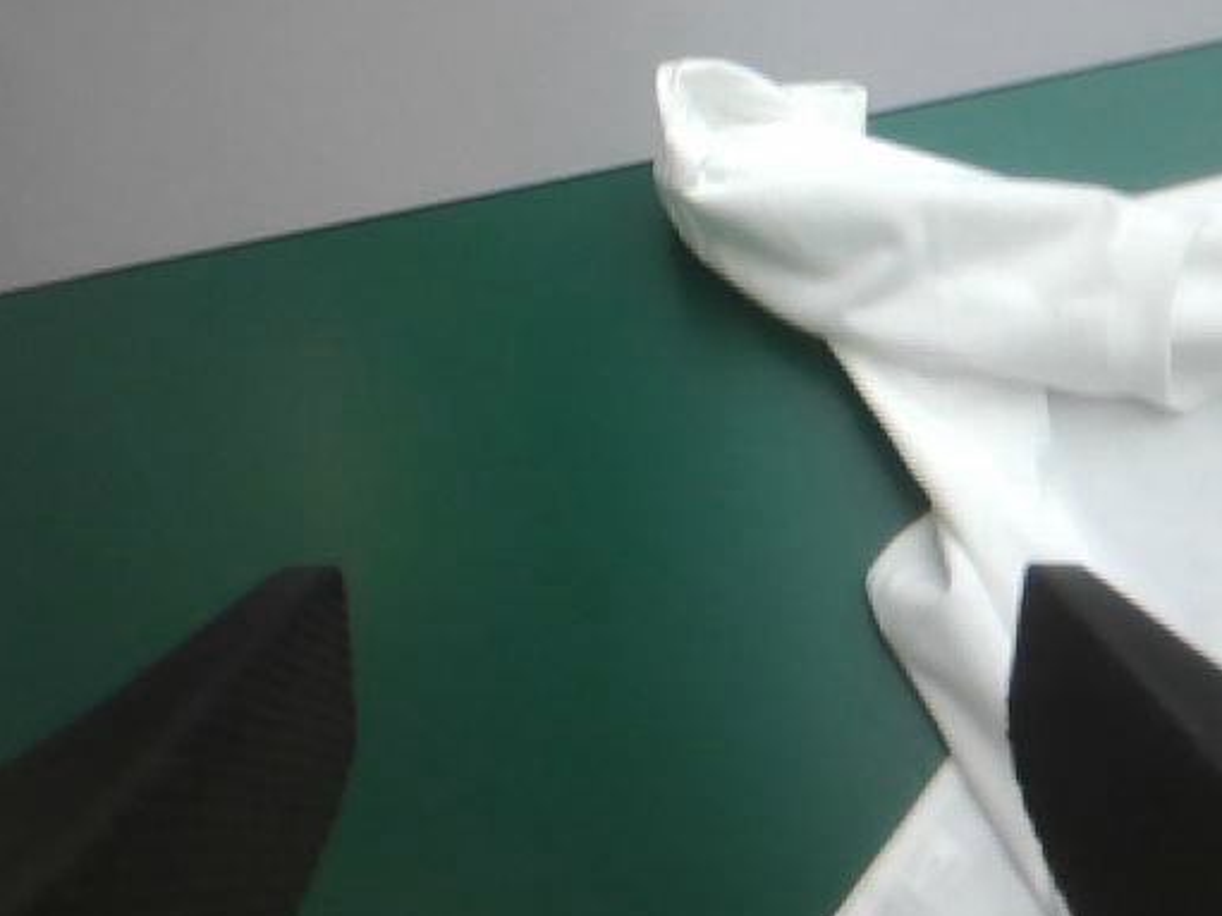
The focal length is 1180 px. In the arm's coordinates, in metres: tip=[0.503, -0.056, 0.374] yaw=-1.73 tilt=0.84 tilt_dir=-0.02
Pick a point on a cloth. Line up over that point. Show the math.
Cloth: pixel (1177, 388)
Where the gripper would land: (836, 837)
Error right in the image ≈ 0.131 m
Error up in the image ≈ 0.142 m
Image right, in the arm's axes = (cos(yaw), sin(yaw)) = (cos(-1.73), sin(-1.73)) = (-0.159, -0.987)
Image up, in the arm's axes = (-sin(yaw), cos(yaw)) = (0.987, -0.159)
Move = error right × image right + error up × image up = 0.131 × (-0.159, -0.987) + 0.142 × (0.987, -0.159) = (0.119, -0.152) m
Target = tip + move = (0.503, -0.056) + (0.119, -0.152) = (0.622, -0.208) m
Length of the move = √(0.119² + (-0.152)²) = 0.193 m
Lined up to begin with (within 0.02 m)? 0.193 ≥ 0.02, so no
